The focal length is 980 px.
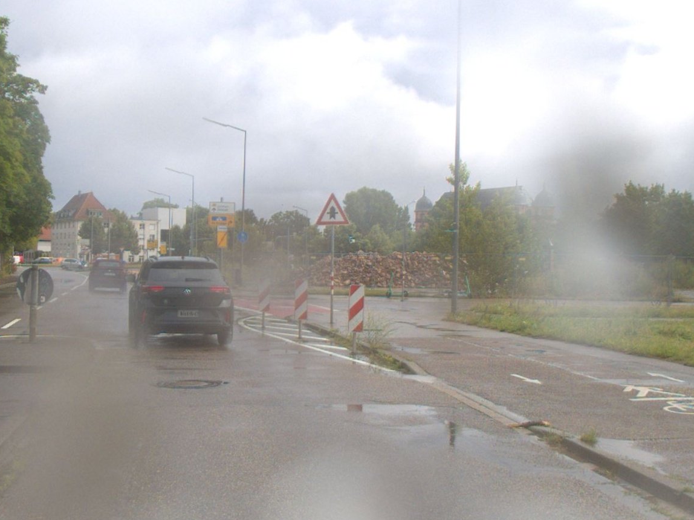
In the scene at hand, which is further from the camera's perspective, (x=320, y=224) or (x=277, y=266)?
(x=277, y=266)

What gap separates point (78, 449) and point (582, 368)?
797 cm

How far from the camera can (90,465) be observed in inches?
272

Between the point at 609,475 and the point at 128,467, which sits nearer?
the point at 128,467

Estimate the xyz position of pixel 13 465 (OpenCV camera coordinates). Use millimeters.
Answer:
(-2355, 1392, 6732)

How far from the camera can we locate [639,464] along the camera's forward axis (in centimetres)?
727

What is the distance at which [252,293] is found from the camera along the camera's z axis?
22.5 m

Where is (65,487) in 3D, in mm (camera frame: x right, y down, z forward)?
(-1889, 1459, 6435)

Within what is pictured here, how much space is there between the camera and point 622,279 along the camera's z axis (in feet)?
157

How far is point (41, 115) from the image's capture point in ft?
215

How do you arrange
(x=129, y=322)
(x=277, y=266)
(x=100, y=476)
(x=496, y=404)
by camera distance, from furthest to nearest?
1. (x=277, y=266)
2. (x=129, y=322)
3. (x=496, y=404)
4. (x=100, y=476)

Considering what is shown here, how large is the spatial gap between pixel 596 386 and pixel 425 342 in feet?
17.0

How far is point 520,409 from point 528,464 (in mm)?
2729

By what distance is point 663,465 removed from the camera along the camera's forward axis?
723 cm

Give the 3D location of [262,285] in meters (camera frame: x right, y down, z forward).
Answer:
(-1.96, 0.56, 22.47)

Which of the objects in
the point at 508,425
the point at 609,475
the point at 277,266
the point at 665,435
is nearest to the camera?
the point at 609,475

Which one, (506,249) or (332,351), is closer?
(332,351)

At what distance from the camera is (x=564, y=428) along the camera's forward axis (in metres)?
8.75

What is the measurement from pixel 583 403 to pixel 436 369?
3.51m

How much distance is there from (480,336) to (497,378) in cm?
595

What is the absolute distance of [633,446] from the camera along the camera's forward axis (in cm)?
809

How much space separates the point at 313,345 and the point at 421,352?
3.87 metres

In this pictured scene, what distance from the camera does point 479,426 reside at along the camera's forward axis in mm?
9176
